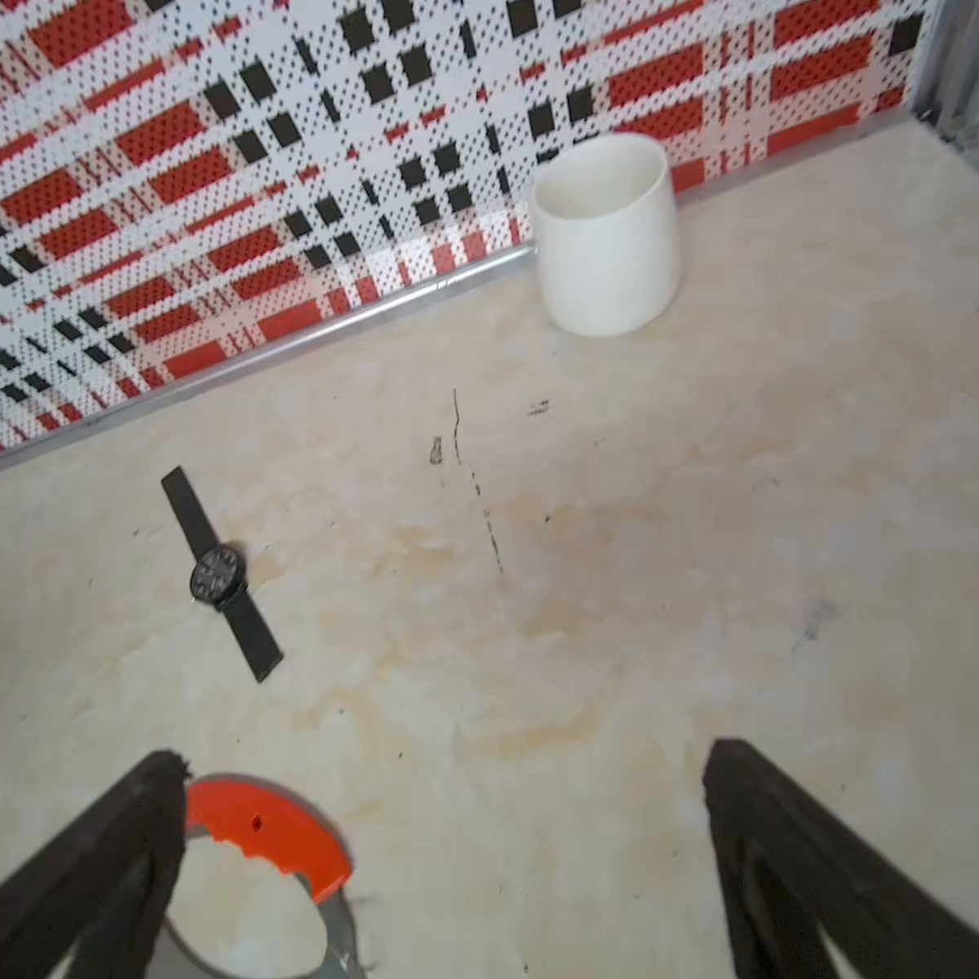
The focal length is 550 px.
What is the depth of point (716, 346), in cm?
35.1
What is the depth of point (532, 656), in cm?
29.3
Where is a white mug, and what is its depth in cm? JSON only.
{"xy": [576, 195], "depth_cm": 36.4}
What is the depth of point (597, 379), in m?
0.370
